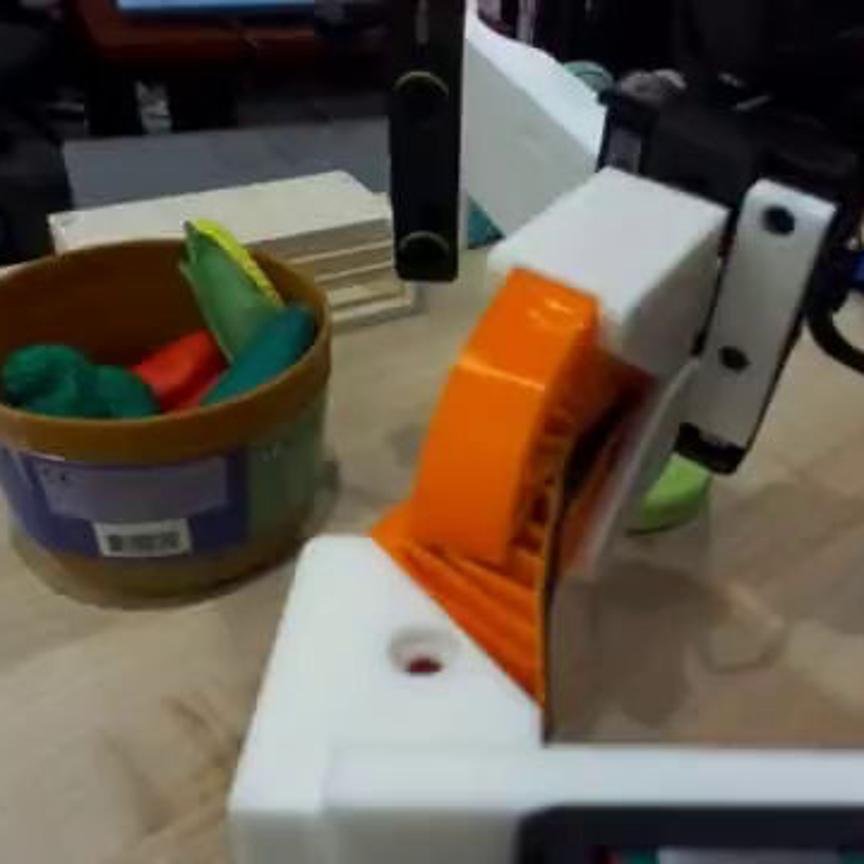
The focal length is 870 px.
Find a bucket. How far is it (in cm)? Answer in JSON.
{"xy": [138, 433], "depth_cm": 28.9}
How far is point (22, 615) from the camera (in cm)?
34.1
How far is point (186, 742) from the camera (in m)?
0.306
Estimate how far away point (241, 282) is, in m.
0.364
